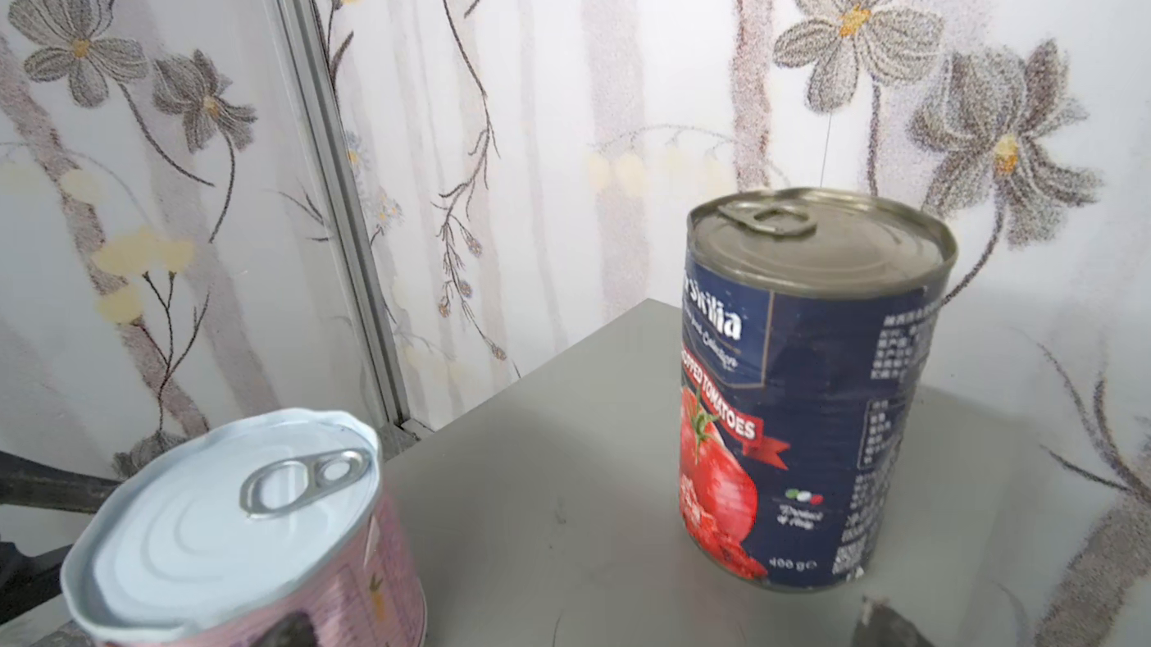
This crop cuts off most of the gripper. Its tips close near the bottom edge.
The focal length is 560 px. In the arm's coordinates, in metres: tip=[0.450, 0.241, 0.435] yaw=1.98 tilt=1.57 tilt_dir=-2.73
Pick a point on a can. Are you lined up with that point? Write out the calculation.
Can: at (818, 272)
Where the gripper would land if lowered vertically: below the image
Error right in the image ≈ 0.065 m
Error up in the image ≈ 0.073 m
Image right, in the arm's axes = (cos(yaw), sin(yaw)) = (cos(1.98), sin(1.98)) = (-0.398, 0.917)
Image up, in the arm's axes = (-sin(yaw), cos(yaw)) = (-0.917, -0.398)
Move = error right × image right + error up × image up = 0.065 × (-0.398, 0.917) + 0.073 × (-0.917, -0.398) = (-0.093, 0.031) m
Target = tip + move = (0.450, 0.241) + (-0.093, 0.031) = (0.357, 0.272) m
Length of the move = √((-0.093)² + 0.031²) = 0.098 m
Lined up (within 0.02 m)? 0.098 ≥ 0.02, so no
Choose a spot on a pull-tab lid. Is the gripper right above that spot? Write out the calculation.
Pull-tab lid: at (238, 512)
Where the gripper would land if lowered vertically: below the image
Error right in the image ≈ -0.092 m
Error up in the image ≈ 0.051 m
Image right, in the arm's axes = (cos(yaw), sin(yaw)) = (cos(1.98), sin(1.98)) = (-0.398, 0.917)
Image up, in the arm's axes = (-sin(yaw), cos(yaw)) = (-0.917, -0.398)
Move = error right × image right + error up × image up = -0.092 × (-0.398, 0.917) + 0.051 × (-0.917, -0.398) = (-0.010, -0.105) m
Target = tip + move = (0.450, 0.241) + (-0.010, -0.105) = (0.440, 0.136) m
Length of the move = √((-0.010)² + (-0.105)²) = 0.105 m
Lined up (within 0.02 m)? 0.105 ≥ 0.02, so no
